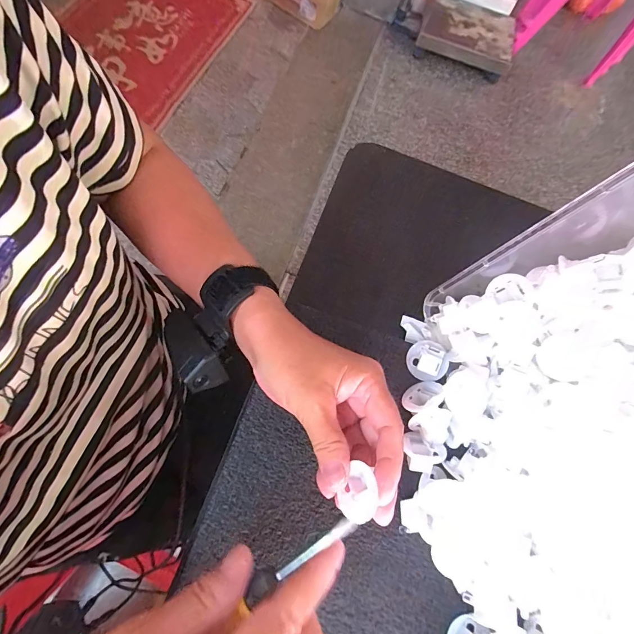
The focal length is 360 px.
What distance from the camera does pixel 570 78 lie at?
155.4 centimetres

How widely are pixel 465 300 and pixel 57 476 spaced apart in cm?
33.6

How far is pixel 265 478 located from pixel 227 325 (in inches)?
4.52

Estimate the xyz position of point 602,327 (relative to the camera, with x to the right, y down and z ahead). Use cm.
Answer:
(19.8, 0.7, 24.7)

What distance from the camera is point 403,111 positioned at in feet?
4.70

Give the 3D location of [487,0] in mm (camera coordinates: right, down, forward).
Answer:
(745, -1381, 1554)

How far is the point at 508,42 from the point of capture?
1490mm

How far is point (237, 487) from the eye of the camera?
25.7 cm

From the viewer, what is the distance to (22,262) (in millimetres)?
189

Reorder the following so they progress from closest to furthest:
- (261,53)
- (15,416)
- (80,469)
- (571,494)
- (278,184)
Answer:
(15,416), (571,494), (80,469), (278,184), (261,53)

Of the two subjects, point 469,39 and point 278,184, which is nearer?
point 278,184

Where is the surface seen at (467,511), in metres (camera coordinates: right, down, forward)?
(0.108, 0.139, 0.255)

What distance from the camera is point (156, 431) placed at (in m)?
0.35

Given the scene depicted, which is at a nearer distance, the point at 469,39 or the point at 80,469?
the point at 80,469

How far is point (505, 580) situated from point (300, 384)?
0.20 metres

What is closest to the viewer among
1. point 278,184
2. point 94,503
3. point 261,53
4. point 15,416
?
point 15,416

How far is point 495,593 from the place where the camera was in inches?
9.59

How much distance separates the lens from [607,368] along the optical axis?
0.24 meters

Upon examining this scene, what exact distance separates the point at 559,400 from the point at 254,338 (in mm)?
216

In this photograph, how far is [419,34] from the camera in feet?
5.00

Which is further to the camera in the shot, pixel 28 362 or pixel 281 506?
pixel 281 506

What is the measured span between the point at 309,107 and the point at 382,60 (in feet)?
1.53

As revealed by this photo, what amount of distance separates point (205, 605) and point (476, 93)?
188.9 centimetres
